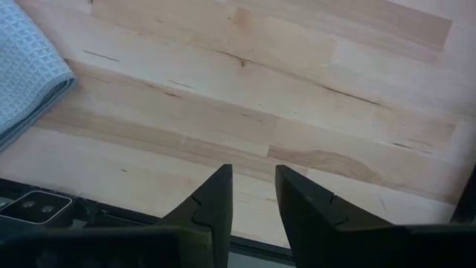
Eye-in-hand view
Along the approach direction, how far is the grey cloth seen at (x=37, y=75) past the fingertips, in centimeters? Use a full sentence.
The forward distance from the fingertips along the approach axis to the grey cloth seen at (x=37, y=75) is 12.2 cm.
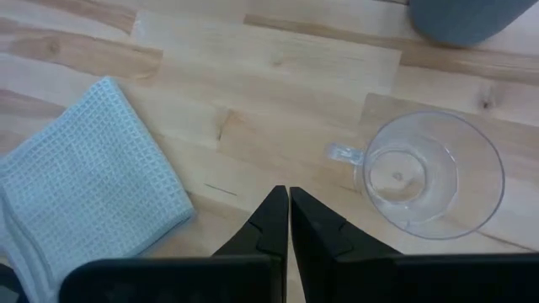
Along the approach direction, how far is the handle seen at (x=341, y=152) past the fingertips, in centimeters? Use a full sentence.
The forward distance from the fingertips along the approach axis to the handle seen at (x=341, y=152) is 13.0 cm.
